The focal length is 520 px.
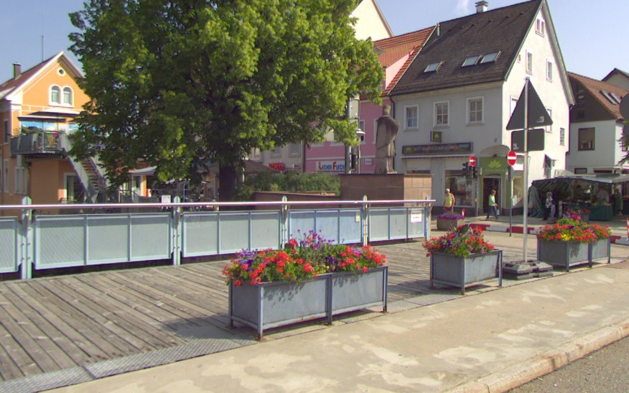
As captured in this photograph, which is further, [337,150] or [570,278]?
[337,150]

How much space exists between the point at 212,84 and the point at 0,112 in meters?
31.0

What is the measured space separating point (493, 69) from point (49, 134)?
88.7ft

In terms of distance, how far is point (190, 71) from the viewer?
73.4ft

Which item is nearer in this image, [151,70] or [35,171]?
[151,70]

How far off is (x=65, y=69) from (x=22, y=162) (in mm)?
9811

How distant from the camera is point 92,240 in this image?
302 inches

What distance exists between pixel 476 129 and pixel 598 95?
1510cm

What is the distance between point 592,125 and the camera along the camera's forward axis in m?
40.5

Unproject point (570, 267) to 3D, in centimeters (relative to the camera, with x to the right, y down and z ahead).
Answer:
(421, 112, 886)

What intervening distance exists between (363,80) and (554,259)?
1407 cm

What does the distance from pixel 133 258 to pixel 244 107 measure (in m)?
10.7

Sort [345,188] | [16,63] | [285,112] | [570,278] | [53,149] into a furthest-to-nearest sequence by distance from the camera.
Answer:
1. [16,63]
2. [53,149]
3. [285,112]
4. [345,188]
5. [570,278]

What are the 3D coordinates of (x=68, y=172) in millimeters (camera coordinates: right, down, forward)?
(-15759, -1504, 32868)

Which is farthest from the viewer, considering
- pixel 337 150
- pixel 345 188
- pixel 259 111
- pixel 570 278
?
pixel 337 150

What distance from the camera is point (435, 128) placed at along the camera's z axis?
3303 centimetres

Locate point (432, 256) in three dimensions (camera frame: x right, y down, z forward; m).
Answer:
(1.59, 0.78, 7.14)

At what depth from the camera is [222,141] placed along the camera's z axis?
19525 mm

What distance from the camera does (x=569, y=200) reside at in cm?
2991

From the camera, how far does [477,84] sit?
3062 centimetres

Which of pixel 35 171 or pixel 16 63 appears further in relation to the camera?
pixel 16 63

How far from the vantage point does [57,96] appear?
42.6 m

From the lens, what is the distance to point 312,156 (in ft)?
135
